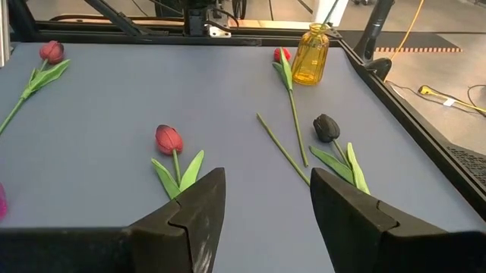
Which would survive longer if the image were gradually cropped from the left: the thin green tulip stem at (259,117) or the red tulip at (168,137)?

The thin green tulip stem

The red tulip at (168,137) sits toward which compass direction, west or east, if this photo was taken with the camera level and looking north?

West

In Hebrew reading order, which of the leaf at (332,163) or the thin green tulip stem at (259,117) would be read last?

The thin green tulip stem

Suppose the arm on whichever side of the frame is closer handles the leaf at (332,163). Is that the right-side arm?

Yes

